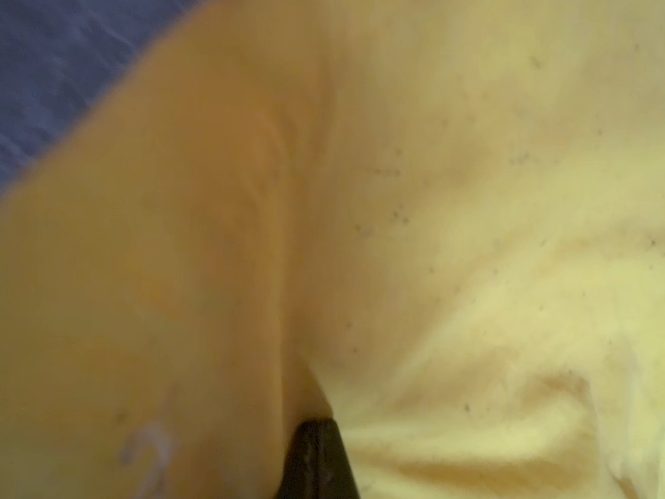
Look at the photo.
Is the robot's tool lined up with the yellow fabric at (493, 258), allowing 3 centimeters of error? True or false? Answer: false
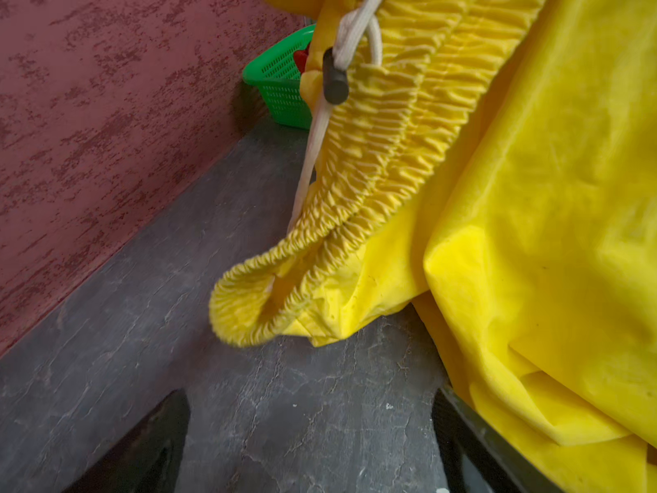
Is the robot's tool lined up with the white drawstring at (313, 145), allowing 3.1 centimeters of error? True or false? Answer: false
